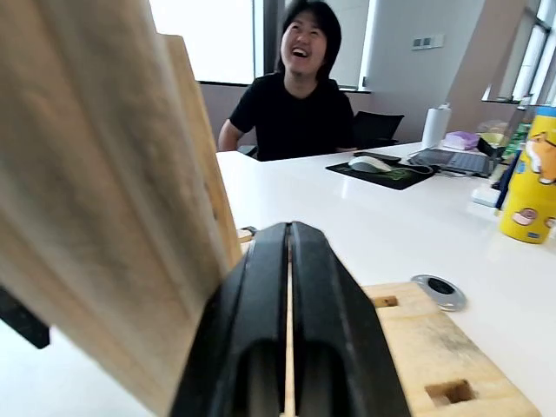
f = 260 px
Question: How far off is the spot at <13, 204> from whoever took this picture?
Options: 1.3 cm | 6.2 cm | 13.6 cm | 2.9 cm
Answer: 6.2 cm

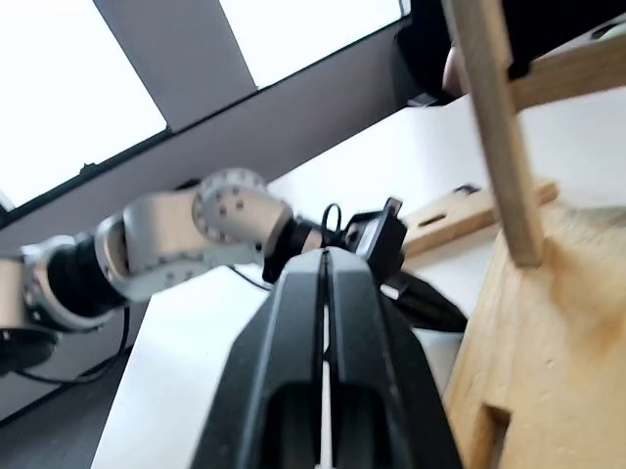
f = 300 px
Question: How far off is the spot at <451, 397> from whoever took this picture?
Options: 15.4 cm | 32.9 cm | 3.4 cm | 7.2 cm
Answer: 15.4 cm

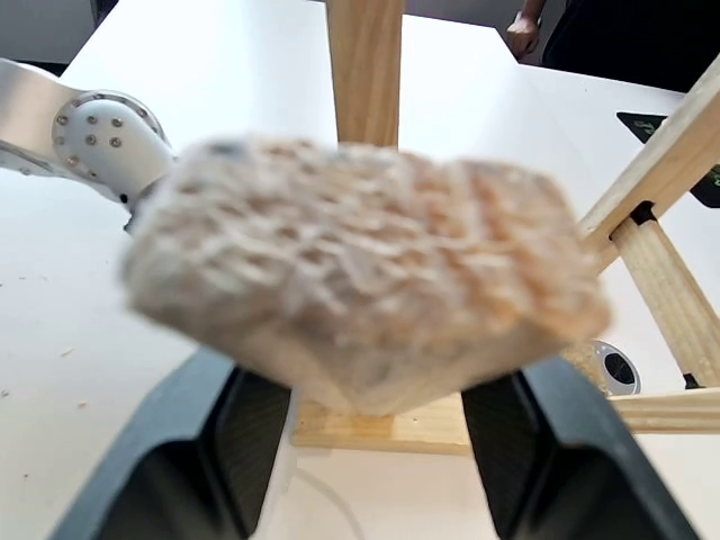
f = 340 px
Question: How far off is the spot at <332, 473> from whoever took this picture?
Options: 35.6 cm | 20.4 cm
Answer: 20.4 cm

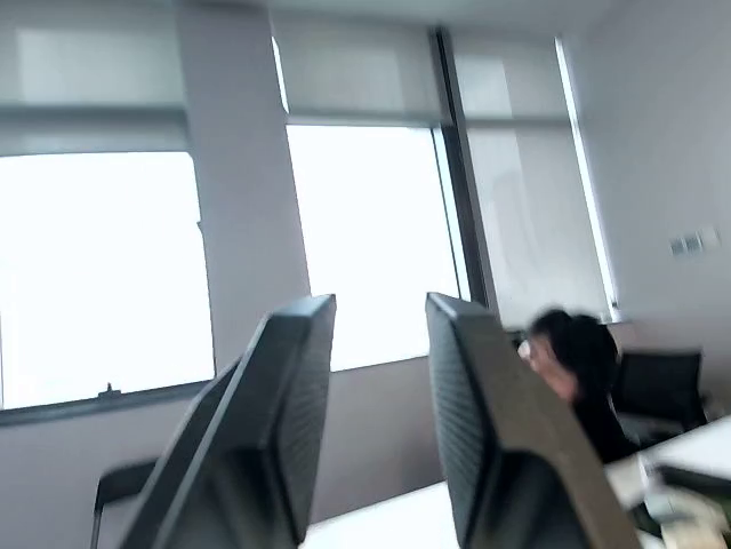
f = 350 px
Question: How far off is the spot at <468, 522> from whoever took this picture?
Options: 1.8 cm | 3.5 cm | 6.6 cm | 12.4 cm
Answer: 6.6 cm

